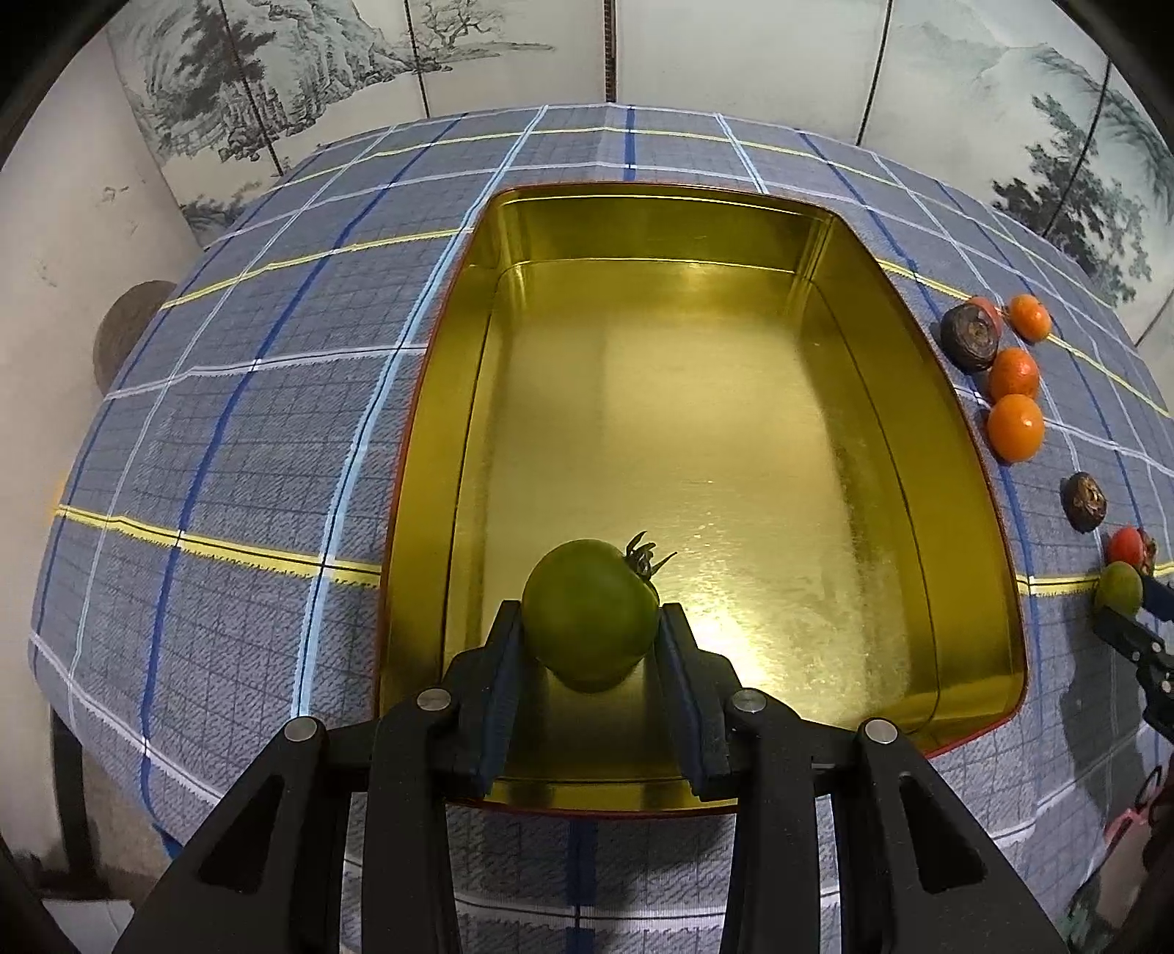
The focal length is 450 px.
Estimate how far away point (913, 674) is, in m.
0.123
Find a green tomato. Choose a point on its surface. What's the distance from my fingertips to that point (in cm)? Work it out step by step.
Where the fingertips would meet: at (587, 613), depth ≈ 13.1 cm
Green tomato: at (588, 597), depth ≈ 10.6 cm
Ahead = object depth - fingertip depth = 10.6 - 13.1 = -2.5 cm
Right of the fingertips ≈ 0.0 cm
Down from the fingertips ≈ -1.0 cm
Total distance = sqrt(ahead^2 + right^2 + down^2) = sqrt((-2.5)^2 + 0.0^2 + (-1.0)^2) = 2.7 cm
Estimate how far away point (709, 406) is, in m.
0.174
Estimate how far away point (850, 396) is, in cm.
17.6
